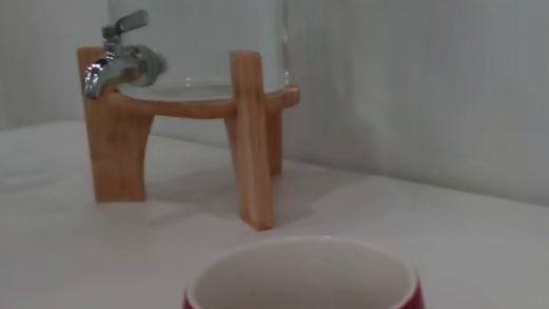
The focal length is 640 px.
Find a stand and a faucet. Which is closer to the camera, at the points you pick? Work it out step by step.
Stand: at (118, 118), depth ≈ 57.4 cm
Faucet: at (137, 65), depth ≈ 50.1 cm
Depths: 50.1 < 57.4
Closer: faucet
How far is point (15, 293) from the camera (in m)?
0.41
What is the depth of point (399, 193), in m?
0.61
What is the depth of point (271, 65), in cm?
53.4
